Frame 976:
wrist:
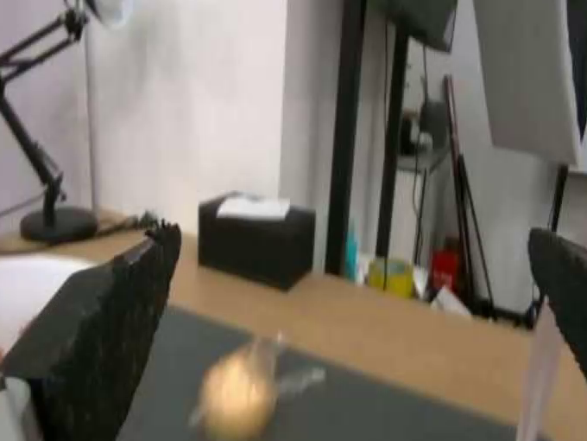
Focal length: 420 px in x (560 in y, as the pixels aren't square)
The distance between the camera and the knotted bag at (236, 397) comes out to 44.9 centimetres.
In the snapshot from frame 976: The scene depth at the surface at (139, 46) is 101.8 centimetres.
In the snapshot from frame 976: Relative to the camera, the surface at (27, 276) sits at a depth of 56.0 centimetres.
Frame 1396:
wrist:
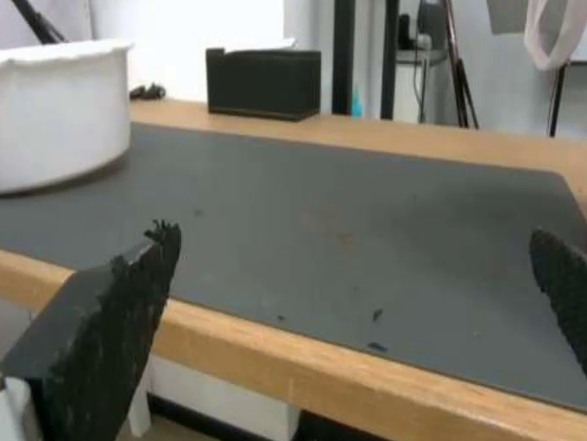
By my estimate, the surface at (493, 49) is 285.4 centimetres from the camera.
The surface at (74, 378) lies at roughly 8.1 centimetres from the camera.
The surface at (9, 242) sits 37.8 centimetres from the camera.
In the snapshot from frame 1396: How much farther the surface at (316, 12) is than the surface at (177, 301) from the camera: 77.2 centimetres.
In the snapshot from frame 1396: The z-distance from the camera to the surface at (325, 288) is 29.3 centimetres.
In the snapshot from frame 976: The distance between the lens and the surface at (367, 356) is 61.7 centimetres.
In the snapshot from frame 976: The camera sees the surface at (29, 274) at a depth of 56.1 centimetres.
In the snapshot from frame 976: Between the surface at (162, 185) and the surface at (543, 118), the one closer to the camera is the surface at (162, 185).
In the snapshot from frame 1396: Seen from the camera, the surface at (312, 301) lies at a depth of 28.1 centimetres.
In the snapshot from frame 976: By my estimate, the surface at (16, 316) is 55.1 centimetres from the camera.
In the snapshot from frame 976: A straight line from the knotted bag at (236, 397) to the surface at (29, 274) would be 31.2 centimetres long.
